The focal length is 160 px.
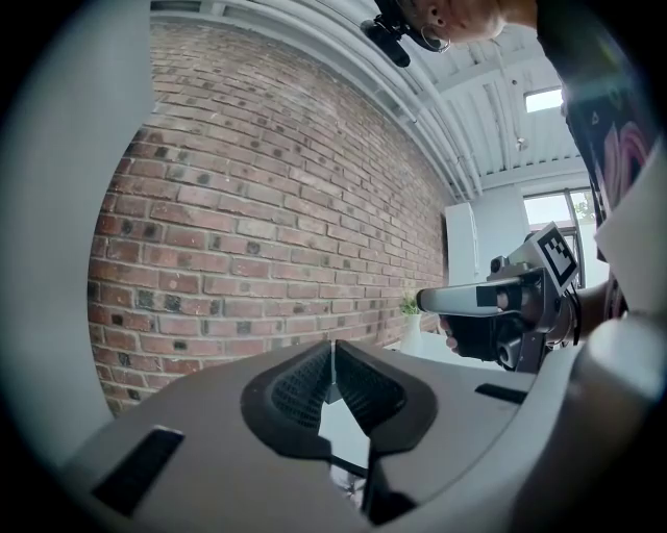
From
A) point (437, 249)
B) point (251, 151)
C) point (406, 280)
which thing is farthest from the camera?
point (437, 249)

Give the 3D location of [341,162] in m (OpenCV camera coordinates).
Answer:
(0.032, -0.490, 0.677)

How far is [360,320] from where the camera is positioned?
0.705 m

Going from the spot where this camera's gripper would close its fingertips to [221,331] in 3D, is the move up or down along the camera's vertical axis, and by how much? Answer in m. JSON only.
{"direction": "down", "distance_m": 0.136}

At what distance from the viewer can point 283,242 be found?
503 millimetres

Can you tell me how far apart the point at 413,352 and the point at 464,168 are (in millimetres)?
2456

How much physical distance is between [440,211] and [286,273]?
1883 mm

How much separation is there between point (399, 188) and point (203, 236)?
1.140 m

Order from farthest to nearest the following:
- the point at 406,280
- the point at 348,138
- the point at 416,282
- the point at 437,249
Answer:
the point at 437,249 > the point at 416,282 > the point at 406,280 > the point at 348,138

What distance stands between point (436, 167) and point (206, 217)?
8.252ft

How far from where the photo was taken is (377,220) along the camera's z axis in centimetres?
81.6

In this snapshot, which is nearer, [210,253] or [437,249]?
[210,253]

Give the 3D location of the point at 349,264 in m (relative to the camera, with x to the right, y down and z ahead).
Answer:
(0.065, 0.000, 0.677)

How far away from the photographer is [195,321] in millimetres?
332

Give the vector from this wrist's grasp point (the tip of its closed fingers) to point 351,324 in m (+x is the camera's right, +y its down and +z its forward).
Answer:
(0.068, 0.210, 0.562)

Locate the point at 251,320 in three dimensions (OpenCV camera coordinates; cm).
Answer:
(-24.9, 16.6, 42.8)

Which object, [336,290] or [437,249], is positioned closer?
[336,290]

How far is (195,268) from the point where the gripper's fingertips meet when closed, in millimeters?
448

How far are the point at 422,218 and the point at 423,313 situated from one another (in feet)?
2.642

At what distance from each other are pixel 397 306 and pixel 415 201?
0.855 meters

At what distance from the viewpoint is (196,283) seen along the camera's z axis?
1.124 feet

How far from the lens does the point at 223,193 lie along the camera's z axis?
0.387 metres

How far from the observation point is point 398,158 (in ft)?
3.465

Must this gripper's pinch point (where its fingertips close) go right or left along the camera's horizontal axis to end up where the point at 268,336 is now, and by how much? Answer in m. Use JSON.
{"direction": "left", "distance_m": 0.218}

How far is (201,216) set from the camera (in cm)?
35.2

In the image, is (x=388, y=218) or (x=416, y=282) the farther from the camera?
(x=416, y=282)

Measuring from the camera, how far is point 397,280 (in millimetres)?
912
